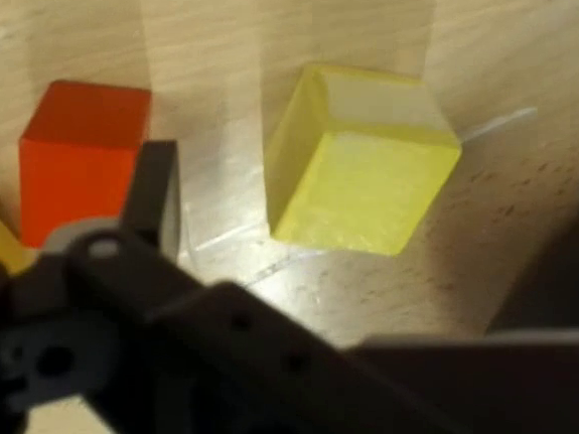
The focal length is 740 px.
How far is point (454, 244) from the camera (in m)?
0.233
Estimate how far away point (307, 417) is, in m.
0.073
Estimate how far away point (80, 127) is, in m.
0.182
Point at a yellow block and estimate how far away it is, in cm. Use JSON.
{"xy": [365, 146], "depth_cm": 16.8}
